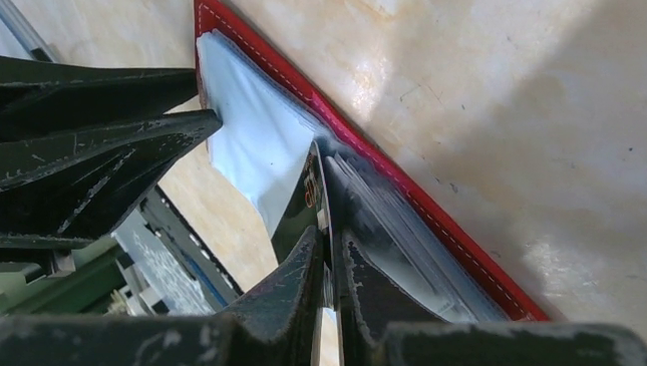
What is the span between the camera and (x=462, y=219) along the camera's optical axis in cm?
12.1

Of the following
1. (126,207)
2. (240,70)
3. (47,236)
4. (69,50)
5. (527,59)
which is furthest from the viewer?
(69,50)

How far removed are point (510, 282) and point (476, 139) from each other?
0.043m

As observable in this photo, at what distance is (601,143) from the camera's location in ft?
0.263

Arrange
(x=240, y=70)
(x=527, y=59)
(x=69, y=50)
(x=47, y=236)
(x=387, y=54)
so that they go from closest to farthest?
(x=527, y=59) → (x=387, y=54) → (x=240, y=70) → (x=47, y=236) → (x=69, y=50)

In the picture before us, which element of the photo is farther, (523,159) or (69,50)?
(69,50)

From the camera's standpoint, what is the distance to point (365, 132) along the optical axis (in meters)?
0.133

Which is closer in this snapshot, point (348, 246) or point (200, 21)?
point (348, 246)

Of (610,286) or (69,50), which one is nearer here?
(610,286)

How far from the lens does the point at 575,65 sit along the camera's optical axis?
7.6cm

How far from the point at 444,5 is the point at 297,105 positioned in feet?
0.215

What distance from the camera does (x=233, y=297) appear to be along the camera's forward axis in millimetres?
399

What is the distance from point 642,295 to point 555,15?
0.064 meters

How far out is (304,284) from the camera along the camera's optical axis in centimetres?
9.3

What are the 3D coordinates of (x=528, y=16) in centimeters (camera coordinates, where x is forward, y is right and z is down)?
(7.8, 3.8, -3.1)

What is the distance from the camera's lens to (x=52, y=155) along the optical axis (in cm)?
15.2

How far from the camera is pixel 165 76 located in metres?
0.183

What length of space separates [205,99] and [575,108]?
150 mm

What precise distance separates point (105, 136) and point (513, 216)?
0.461 ft

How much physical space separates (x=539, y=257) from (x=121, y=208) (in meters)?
0.172

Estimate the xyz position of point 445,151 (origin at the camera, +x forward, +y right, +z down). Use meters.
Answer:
(0.112, 0.032, -0.008)

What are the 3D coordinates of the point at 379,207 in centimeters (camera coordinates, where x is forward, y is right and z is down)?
(13.1, 1.7, 0.7)

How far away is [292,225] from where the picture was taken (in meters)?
0.181
